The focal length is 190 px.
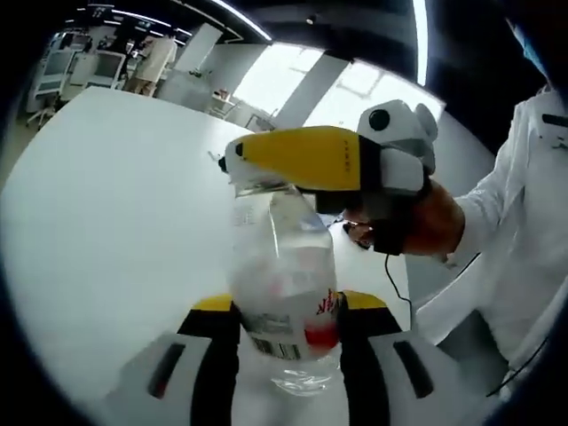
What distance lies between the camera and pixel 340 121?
2.605m

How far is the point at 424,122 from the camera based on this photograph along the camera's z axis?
0.420ft

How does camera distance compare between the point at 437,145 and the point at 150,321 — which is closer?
the point at 150,321

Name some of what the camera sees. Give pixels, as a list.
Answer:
- wide white table (98, 204)

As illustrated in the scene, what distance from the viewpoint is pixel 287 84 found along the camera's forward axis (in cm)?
308.5

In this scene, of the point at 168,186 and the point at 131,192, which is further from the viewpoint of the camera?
the point at 168,186

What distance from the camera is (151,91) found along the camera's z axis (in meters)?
1.481

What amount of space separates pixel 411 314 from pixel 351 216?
406mm

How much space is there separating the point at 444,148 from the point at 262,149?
2795 millimetres

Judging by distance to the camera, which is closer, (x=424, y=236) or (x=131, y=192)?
(x=424, y=236)

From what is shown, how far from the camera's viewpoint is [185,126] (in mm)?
473

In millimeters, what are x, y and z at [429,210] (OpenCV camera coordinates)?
(123, -1, 131)

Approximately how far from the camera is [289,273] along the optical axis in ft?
0.248

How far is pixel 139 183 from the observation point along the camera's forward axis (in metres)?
0.189

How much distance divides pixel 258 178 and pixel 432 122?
17.6cm

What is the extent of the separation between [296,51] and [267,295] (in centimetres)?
449.5

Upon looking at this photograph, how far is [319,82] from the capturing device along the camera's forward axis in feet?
8.676

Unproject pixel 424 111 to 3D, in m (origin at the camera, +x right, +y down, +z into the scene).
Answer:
(0.131, -0.097, 0.126)
